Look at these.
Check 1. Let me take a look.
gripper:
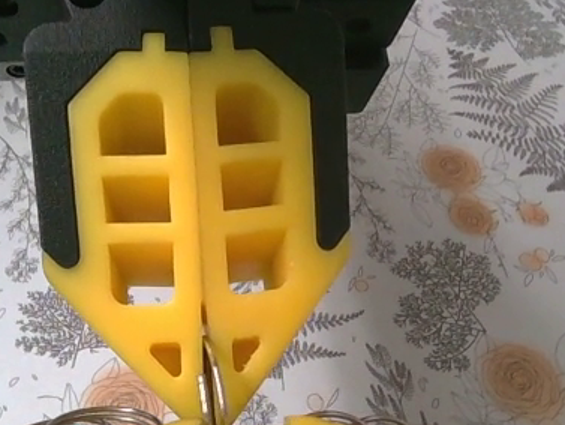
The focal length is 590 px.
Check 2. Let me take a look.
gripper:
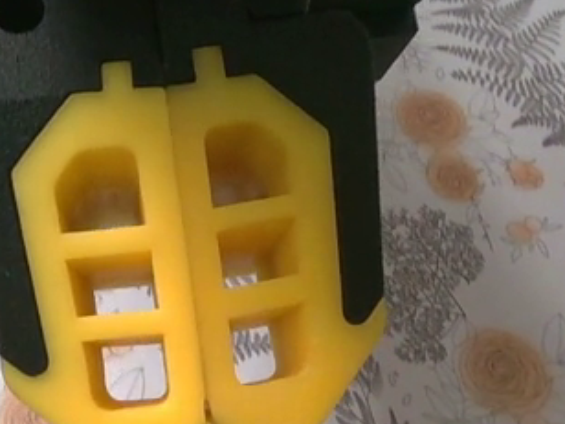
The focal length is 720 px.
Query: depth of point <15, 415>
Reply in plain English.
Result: 26.8cm or so.
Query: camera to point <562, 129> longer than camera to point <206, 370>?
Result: Yes
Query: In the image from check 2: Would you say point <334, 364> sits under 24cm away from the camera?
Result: Yes
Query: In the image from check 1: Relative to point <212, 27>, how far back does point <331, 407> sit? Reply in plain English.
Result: Roughly 18.3cm farther from the camera.
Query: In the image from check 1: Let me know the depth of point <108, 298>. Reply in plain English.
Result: Maybe 9.3cm.
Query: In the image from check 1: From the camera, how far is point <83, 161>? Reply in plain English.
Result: That's 9.2cm.
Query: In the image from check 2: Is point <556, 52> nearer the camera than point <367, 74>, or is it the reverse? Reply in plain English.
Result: Point <367, 74> is the nearer one.
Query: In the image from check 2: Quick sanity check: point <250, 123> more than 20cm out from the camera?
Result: No
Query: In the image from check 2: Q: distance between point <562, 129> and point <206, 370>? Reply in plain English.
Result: Estimated: 36.1cm.
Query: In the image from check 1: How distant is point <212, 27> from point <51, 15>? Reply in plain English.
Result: roughly 3.7cm
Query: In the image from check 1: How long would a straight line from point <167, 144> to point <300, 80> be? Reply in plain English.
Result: About 2.5cm, straight-line.
